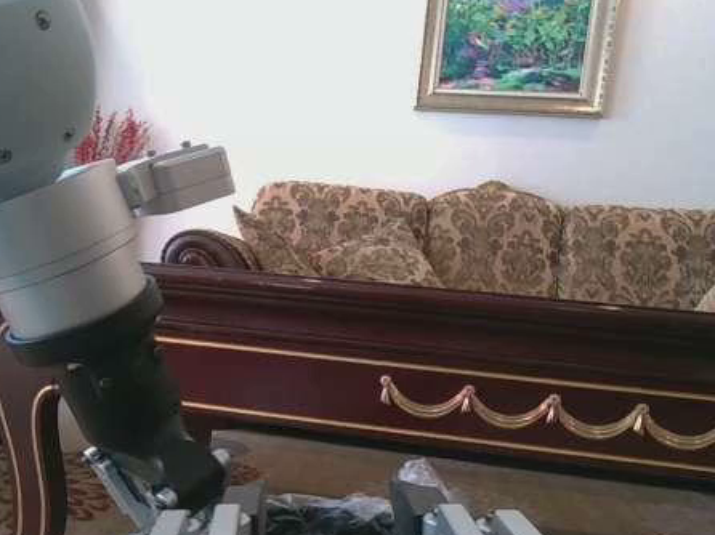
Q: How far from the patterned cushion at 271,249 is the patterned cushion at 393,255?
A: roughly 49.3 centimetres
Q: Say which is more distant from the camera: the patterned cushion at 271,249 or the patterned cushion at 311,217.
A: the patterned cushion at 311,217
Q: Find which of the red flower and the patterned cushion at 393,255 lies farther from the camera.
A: the red flower
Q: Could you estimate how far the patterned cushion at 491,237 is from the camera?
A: roughly 250.2 centimetres
